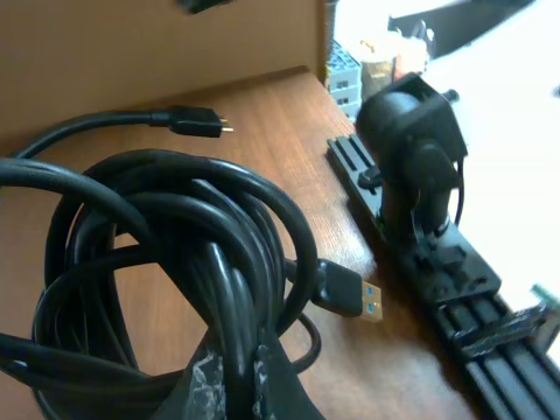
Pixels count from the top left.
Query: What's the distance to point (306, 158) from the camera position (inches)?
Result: I'd say 22.4 inches.
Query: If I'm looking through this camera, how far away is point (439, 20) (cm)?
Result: It's roughly 237.5 centimetres from the lens.
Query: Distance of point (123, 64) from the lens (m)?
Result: Estimated at 0.767 metres.
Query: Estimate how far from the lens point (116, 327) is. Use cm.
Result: The depth is 12.6 centimetres.
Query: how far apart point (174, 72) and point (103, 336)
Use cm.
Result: Close to 77.5 centimetres.
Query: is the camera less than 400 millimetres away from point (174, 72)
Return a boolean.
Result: False
